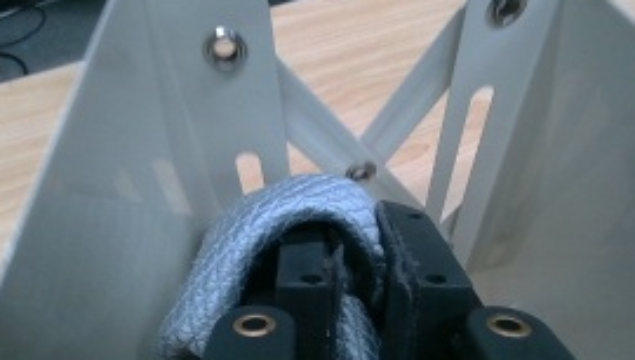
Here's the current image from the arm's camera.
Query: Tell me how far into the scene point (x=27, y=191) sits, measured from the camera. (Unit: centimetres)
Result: 28.8 cm
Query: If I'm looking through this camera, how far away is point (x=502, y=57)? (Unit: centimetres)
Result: 13.5 cm
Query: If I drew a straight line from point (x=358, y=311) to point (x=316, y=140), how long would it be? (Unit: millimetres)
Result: 61 mm
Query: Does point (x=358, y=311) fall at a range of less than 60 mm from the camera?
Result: No
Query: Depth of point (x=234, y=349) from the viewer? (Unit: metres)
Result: 0.065 m
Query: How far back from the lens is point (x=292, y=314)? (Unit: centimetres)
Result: 7.7 cm
